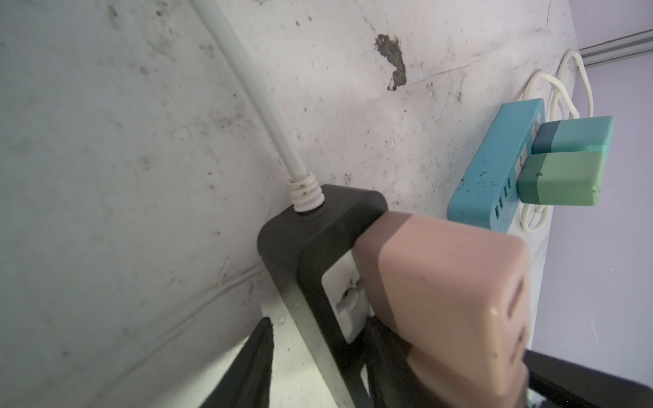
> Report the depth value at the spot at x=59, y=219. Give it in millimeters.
63
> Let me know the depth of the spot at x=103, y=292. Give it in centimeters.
7
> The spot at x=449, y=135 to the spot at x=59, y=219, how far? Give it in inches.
9
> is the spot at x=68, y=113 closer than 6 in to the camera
Yes
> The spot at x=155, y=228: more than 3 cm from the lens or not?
Yes
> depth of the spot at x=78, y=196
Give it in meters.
0.06
